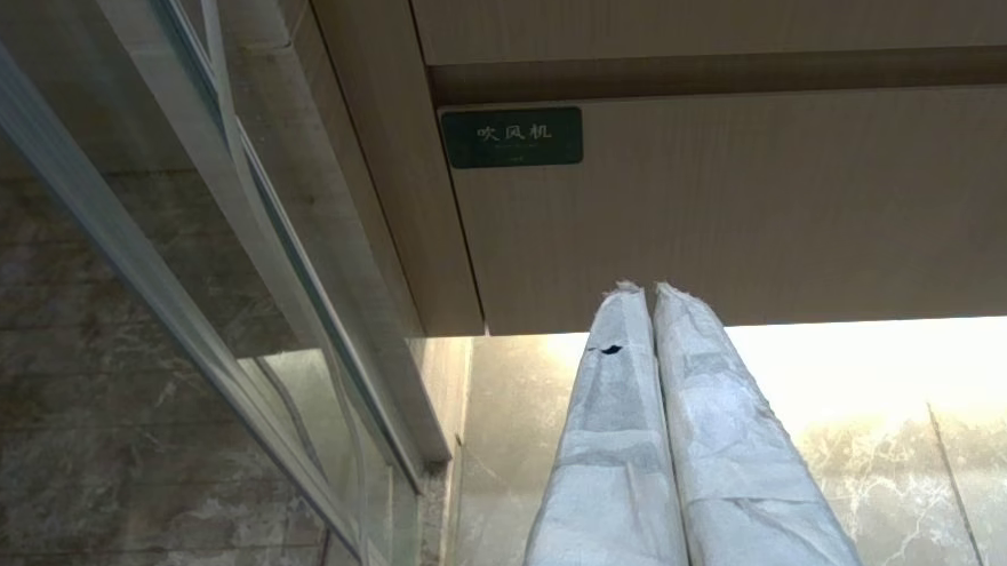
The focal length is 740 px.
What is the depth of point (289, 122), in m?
0.467
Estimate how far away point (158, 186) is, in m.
0.347
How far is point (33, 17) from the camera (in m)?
0.273
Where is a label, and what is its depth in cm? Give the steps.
Location: (489, 136)
Endpoints: (443, 140), (581, 135)
Size in pixels = √((581 − 443)² + (140 − 135)²) = 138 px
Actual size ≈ 10.3 cm
Distance from the camera = focal length × actual size ÷ size in pixels = 740 × 10.3 ÷ 138 = 55.2 cm
